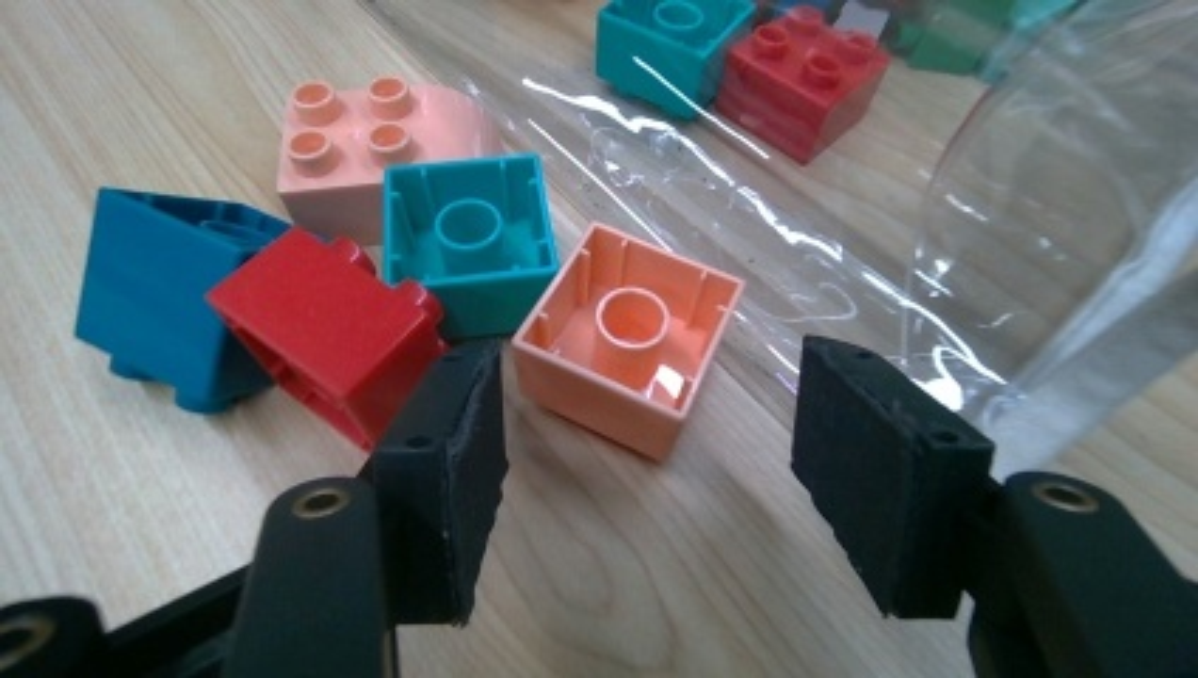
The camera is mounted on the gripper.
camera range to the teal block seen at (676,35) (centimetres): 16
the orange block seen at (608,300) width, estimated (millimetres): 32
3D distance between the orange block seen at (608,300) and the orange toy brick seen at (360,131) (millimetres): 72
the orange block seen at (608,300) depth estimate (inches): 4
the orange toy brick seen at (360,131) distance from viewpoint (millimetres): 134
